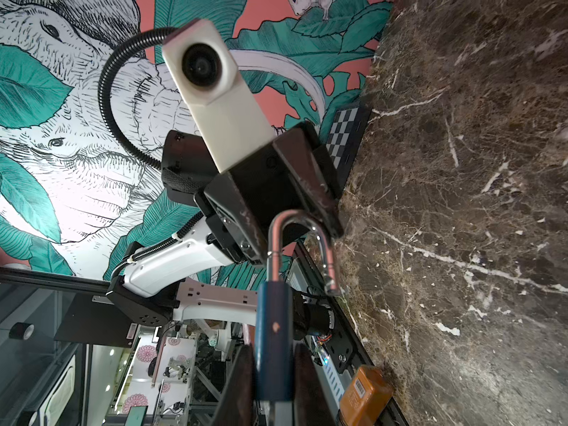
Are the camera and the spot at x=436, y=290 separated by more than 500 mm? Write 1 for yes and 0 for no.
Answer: 0
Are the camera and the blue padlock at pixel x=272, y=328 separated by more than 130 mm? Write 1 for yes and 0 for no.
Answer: 0
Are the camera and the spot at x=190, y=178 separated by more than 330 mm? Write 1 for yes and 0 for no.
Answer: 0
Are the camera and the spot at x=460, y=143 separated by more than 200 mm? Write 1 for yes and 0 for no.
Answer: 1
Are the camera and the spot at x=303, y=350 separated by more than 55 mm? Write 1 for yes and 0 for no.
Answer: 1
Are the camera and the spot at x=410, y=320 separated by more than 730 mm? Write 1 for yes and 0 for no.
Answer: 0
